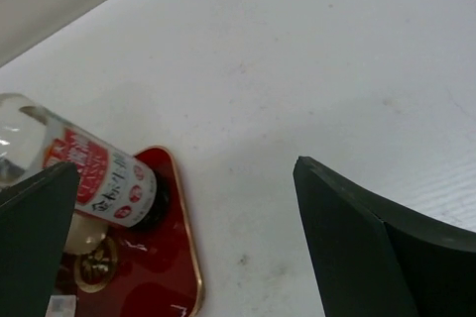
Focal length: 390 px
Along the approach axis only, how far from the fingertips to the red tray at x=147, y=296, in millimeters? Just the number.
17
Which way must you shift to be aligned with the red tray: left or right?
left
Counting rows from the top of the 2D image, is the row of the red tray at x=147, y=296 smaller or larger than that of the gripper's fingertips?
larger
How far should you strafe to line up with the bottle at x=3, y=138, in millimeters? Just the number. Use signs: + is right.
-117
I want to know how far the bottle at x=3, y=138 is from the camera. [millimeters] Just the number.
245
